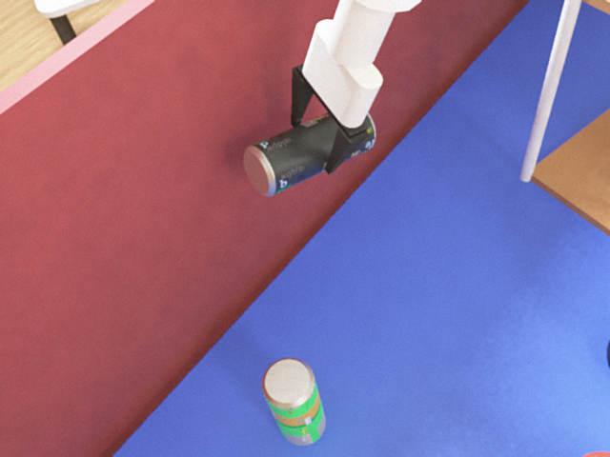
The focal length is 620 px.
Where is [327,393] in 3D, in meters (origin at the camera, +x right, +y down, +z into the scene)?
(0.027, 0.198, 0.739)

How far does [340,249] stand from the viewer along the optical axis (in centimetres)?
85.5

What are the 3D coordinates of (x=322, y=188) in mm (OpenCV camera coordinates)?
(25, -56, 876)

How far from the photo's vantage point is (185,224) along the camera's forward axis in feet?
2.171

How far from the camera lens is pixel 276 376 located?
24.29 inches

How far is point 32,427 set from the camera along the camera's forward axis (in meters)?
0.622

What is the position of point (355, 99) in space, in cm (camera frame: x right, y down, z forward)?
(4.2, -10.7, 51.2)

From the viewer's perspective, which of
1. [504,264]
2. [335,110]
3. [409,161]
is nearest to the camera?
[335,110]

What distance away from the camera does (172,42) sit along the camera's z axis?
0.526 meters

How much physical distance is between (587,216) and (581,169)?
79mm

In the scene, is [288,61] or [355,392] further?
[355,392]

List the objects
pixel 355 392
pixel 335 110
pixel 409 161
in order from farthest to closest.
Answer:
pixel 409 161, pixel 355 392, pixel 335 110

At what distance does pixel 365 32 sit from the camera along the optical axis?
0.463 metres

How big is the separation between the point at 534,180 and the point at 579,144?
0.303 feet

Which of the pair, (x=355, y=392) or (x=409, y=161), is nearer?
(x=355, y=392)

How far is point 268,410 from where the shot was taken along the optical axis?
736 mm

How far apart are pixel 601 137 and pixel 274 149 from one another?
560 millimetres

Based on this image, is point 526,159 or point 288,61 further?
point 526,159

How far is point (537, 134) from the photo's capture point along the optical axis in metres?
0.807

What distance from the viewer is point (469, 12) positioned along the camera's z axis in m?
0.987

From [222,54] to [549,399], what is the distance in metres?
0.520

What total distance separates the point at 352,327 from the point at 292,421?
0.184 meters

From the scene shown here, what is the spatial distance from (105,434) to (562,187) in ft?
2.223
